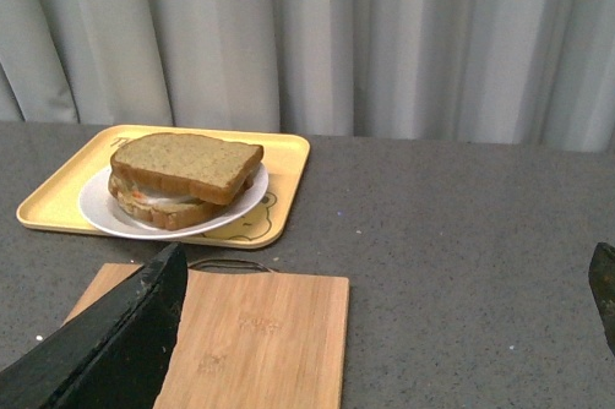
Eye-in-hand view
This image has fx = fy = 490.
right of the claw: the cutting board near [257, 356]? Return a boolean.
false
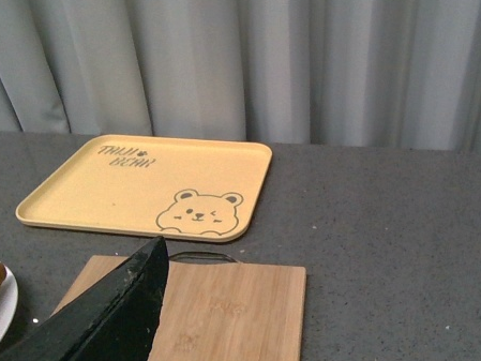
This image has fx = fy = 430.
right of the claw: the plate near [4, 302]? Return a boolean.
false
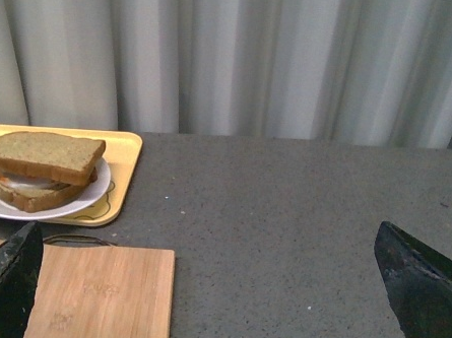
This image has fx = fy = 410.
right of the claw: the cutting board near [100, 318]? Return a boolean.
false
